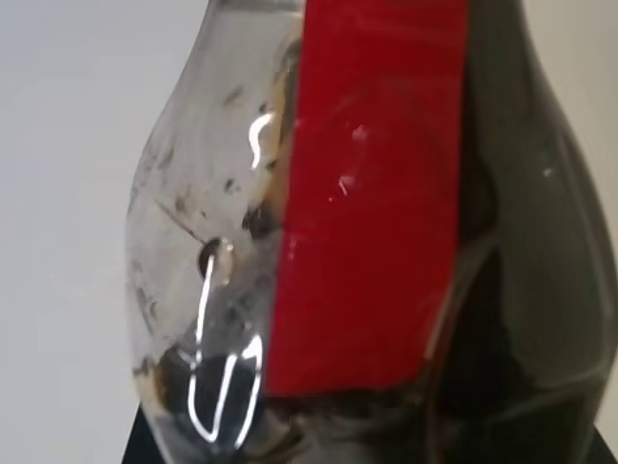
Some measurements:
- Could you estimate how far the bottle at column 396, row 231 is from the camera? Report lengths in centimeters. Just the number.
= 9.8
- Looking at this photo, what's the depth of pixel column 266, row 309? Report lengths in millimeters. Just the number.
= 93
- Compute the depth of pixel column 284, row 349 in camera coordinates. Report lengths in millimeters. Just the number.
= 87
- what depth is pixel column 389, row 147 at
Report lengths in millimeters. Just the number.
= 105
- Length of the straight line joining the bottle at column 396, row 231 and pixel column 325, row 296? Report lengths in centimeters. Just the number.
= 1.9
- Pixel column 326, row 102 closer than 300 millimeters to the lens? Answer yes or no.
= Yes
